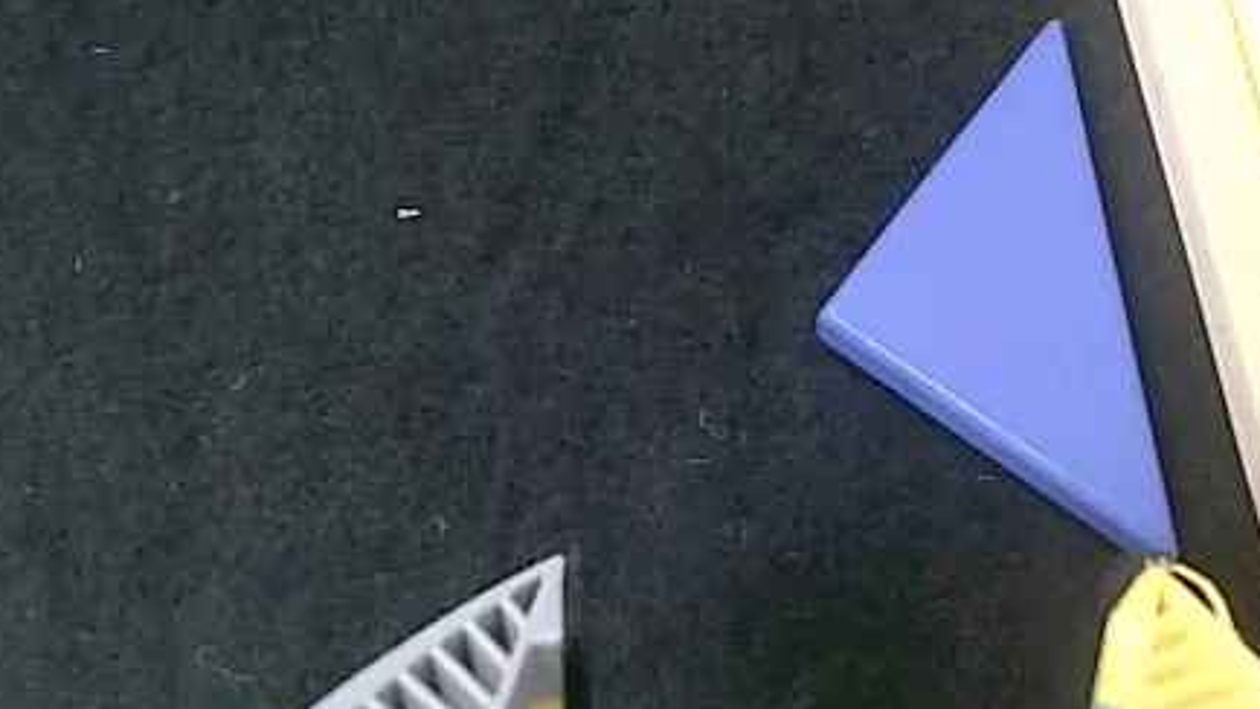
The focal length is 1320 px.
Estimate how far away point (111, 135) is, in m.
0.181
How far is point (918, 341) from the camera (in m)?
0.151
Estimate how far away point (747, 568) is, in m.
0.151
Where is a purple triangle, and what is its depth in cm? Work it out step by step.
Location: (1017, 312)
Edges: (832, 349), (1118, 285)
Size in pixels = √((1118 − 832)² + (349 − 285)²) = 293 px
Real size ≈ 3.3 cm
Distance from the camera = focal length × real size ÷ size in pixels = 1320 × 3.3 ÷ 293 = 14.9 cm
